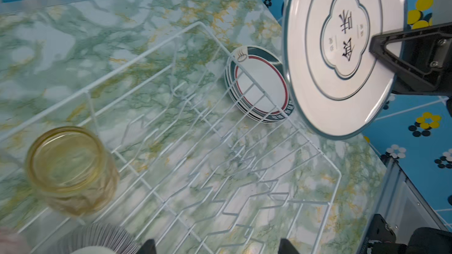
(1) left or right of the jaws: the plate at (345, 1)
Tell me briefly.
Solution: right
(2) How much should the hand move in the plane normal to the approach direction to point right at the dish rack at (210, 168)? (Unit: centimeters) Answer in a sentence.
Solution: Move 0.6cm to the left and 13.5cm down.
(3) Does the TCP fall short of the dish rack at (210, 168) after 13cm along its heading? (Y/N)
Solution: Y
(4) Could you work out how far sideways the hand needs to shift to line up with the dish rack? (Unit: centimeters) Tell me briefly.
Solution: Best guess: 0.6cm to the left.
